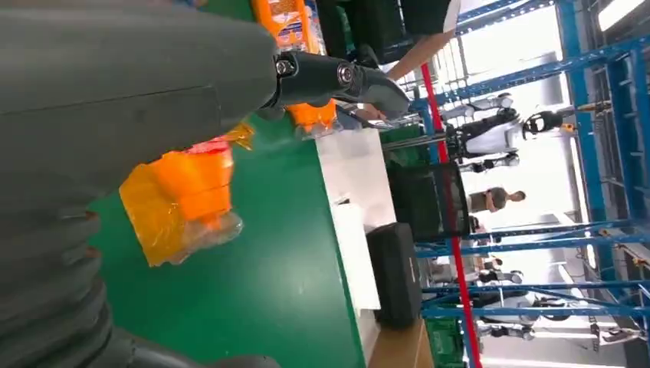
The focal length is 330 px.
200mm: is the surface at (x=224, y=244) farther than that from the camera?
Yes
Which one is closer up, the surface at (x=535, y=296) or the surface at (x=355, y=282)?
The surface at (x=355, y=282)
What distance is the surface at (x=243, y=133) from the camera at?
482mm
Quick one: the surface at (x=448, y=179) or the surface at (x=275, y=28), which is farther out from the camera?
The surface at (x=448, y=179)
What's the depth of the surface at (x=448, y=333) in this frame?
2183mm
